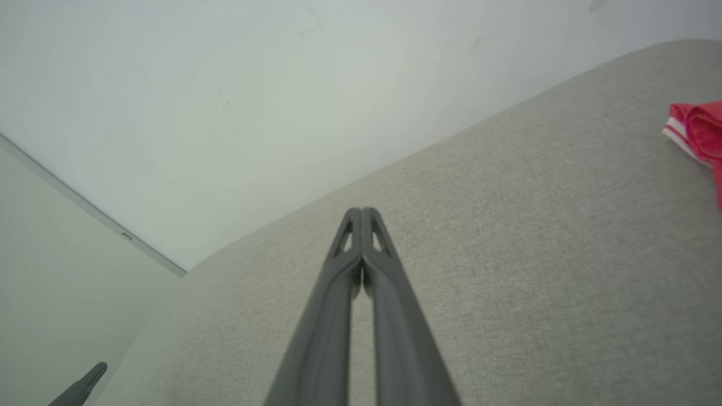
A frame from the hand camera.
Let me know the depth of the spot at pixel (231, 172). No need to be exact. about 0.79 m
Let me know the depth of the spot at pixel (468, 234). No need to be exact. about 0.26 m
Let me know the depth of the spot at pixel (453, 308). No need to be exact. about 0.22 m
